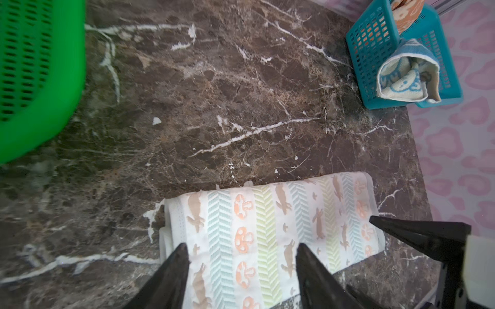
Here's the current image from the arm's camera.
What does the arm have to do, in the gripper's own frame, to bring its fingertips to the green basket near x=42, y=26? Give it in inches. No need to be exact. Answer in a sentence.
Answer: Using the gripper's own axes, the move from the fingertips to the green basket near x=42, y=26 is 8 in left, 5 in up and 6 in forward.
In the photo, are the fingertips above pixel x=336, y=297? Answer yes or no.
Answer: Yes.
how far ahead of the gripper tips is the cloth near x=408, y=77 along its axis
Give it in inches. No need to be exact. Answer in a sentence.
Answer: The forward offset of the cloth near x=408, y=77 from the gripper's fingertips along the gripper's pointing direction is 11 in.
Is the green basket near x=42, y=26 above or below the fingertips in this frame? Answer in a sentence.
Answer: In the frame, the green basket near x=42, y=26 is above the fingertips.
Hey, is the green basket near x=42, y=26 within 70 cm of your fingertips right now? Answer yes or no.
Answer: Yes.
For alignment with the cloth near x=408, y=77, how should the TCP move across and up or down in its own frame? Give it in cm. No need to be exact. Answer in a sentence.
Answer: To center the cloth near x=408, y=77 on the tool axis, the gripper moves 31 cm right and 6 cm up.
